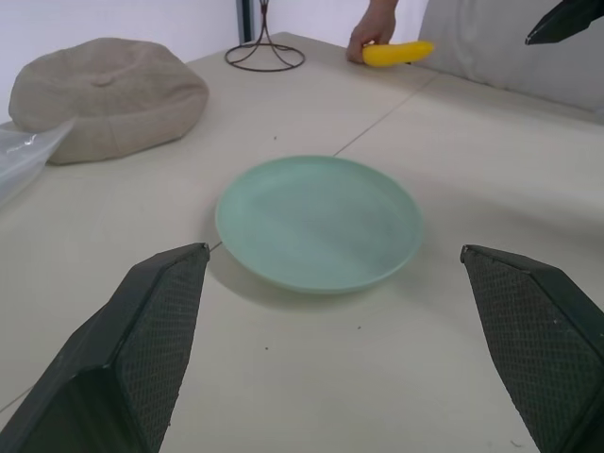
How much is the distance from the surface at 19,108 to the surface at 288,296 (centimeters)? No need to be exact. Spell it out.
forty-one centimetres
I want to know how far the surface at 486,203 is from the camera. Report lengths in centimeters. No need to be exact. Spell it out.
forty centimetres
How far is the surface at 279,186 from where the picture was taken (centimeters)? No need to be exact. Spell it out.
forty centimetres
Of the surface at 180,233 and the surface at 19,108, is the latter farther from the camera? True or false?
true
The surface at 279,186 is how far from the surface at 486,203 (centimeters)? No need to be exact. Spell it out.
twenty-two centimetres
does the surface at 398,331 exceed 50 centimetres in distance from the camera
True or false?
false
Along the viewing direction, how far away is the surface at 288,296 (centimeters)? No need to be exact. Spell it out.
thirty centimetres
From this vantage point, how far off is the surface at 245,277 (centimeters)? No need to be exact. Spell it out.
thirty-one centimetres
